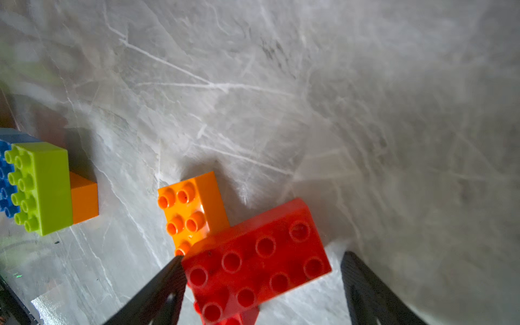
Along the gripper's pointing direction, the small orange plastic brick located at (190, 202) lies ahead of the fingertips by 2.3 cm.
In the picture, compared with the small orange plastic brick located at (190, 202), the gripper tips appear lower.
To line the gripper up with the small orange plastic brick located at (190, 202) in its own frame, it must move 2.0 cm up.
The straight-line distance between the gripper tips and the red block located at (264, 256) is 2.0 cm.
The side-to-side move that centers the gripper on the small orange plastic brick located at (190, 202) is 4.1 cm left.
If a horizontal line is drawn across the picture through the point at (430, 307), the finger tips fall above it.
